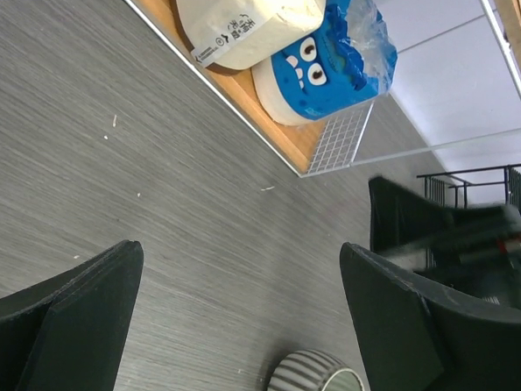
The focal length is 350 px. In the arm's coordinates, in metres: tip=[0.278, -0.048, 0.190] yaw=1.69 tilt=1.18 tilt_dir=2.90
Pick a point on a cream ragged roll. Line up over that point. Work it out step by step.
Cream ragged roll: at (235, 31)
Spot straight below the gripper: (102, 255)
Offset right in the picture ≈ 0.065 m
Offset up in the picture ≈ 0.185 m
Picture right, in the arm's axes = (cos(yaw), sin(yaw)) = (cos(1.69), sin(1.69)) = (-0.119, 0.993)
Picture up, in the arm's axes = (-sin(yaw), cos(yaw)) = (-0.993, -0.119)
Move = offset right * picture right + offset up * picture up = 0.065 * (-0.119, 0.993) + 0.185 * (-0.993, -0.119) = (-0.191, 0.043) m
Goal = tip + move = (0.278, -0.048) + (-0.191, 0.043) = (0.087, -0.005) m
Distance to move = sqrt((-0.191)^2 + 0.043^2) = 0.196 m
Lined up to begin with (within 0.02 m)? 0.196 >= 0.02, so no
